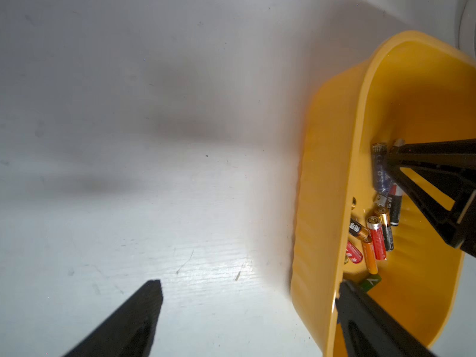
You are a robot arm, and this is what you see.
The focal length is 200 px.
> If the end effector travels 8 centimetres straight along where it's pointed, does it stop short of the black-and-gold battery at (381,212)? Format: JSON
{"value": true}
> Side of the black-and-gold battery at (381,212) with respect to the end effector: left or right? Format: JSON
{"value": "right"}
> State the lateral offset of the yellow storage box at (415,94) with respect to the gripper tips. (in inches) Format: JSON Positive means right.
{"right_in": 6.5}
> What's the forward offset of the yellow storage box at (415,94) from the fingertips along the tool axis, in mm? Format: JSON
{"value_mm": 150}
